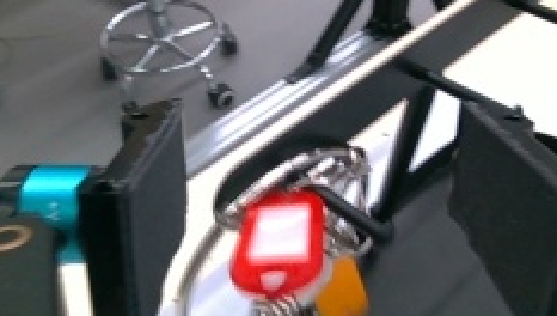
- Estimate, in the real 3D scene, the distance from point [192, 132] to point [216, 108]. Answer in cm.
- 9.9 cm
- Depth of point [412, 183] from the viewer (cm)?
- 36.6 cm
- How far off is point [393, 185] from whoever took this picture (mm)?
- 297 mm
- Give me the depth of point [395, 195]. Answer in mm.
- 305 mm
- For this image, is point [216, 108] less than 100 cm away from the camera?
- no
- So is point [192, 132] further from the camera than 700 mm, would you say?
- yes
